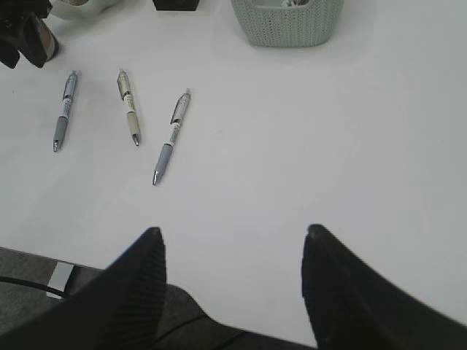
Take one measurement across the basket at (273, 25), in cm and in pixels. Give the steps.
True size ~ 12.7 cm
Opposite edges: (239, 23), (336, 23)
Size in the image = 336 - 239 = 97 px
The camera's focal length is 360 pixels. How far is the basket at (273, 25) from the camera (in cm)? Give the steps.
Distance = focal length * true size / size in the image = 360 * 12.7 / 97 = 47.1 cm
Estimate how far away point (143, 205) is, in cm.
42.3
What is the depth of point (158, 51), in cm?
55.6
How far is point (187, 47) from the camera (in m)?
0.55
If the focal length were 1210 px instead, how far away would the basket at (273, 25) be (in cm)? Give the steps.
Distance = focal length * true size / size in the image = 1210 * 12.7 / 97 = 158.4 cm
